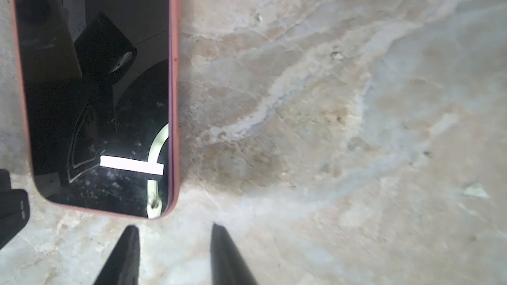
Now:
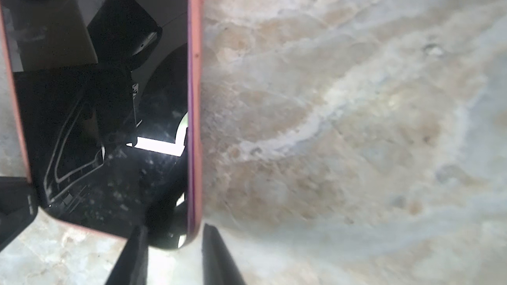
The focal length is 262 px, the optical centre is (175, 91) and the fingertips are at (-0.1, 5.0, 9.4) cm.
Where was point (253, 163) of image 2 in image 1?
[220, 144]
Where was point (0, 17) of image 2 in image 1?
[15, 30]
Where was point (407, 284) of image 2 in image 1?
[337, 234]
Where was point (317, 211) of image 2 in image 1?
[269, 180]
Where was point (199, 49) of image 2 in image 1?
[177, 55]
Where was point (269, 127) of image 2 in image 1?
[231, 115]
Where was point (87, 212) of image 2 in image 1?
[83, 192]
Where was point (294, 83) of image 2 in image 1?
[247, 81]
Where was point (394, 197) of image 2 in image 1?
[321, 164]
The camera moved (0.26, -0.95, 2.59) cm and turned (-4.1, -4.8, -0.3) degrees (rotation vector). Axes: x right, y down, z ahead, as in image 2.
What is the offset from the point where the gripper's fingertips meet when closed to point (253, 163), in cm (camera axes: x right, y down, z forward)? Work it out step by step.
Same point in image 1: (220, 144)
Lens distortion: small
Corrected for the turn = (220, 144) rotated by (4.1, 4.8, 0.3) degrees = (242, 126)
Parallax in y = 126 - 163 = -37 px
Pixels from centre = 126 - 91 = 35 px
Depth = (focal length · move down - pixels from centre · move ahead) / parallax = (262 · (-0.95) - 35 · 2.59) / (-37) = (-248.9 - 90.65) / (-37) = -339.55 / (-37) = 9.2 cm
Right of the camera = (x - centre x) · depth / focal length = (253 - 175) · 9.2 / 262 = 2.7 cm
Down from the camera = (y - centre y) · depth / focal length = (163 - 91) · 9.2 / 262 = 2.5 cm
Offset = (right, down, depth) - fingertips = (2.7, 2.5, 9.2) - (-0.1, 5.0, 9.4) = (2.8, -2.5, -0.2) cm
Would closing now pinch that exact spot? no
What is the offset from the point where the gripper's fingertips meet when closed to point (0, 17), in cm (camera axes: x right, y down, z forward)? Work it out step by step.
Same point in image 1: (15, 30)
Lens distortion: small
Corrected for the turn = (15, 30) rotated by (4.1, 4.8, 0.3) degrees = (41, 12)
Parallax in x = 41 - 0 = 41 px
Pixels from centre = 41 - 175 = -134 px
Depth = (focal length · move right - pixels from centre · move ahead) / parallax = (262 · 0.26 - (-134) · 2.59) / 41 = (68.12 - (-347.06)) / 41 = 415.18 / 41 = 10.1 cm
Right of the camera ≈ -6.7 cm
Down from the camera ≈ -2.7 cm
Offset = (right, down, depth) - fingertips = (-6.7, -2.7, 10.1) - (-0.1, 5.0, 9.4) = (-6.6, -7.7, 0.7) cm
Would closing now pinch that exact spot? no
